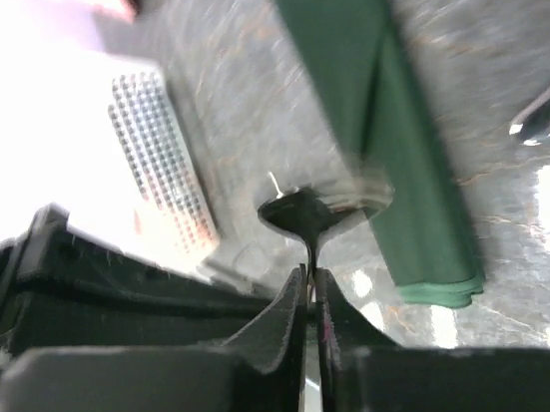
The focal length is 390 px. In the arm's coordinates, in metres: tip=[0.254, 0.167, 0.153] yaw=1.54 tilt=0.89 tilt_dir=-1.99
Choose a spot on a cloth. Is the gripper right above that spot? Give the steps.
Cloth: pixel (337, 21)
Going straight down, the gripper lands at: (495, 168)
Gap right in the image ≈ -0.110 m
Gap up in the image ≈ 0.072 m
Image right, in the arm's axes = (cos(yaw), sin(yaw)) = (cos(1.54), sin(1.54)) = (0.031, 1.000)
Image up, in the arm's axes = (-sin(yaw), cos(yaw)) = (-1.000, 0.031)
Move = gap right × image right + gap up × image up = -0.110 × (0.031, 1.000) + 0.072 × (-1.000, 0.031) = (-0.075, -0.108) m
Target = tip + move = (0.254, 0.167) + (-0.075, -0.108) = (0.179, 0.059) m
Distance to move = √((-0.075)² + (-0.108)²) = 0.131 m
Lined up (within 0.02 m)? 0.131 ≥ 0.02, so no
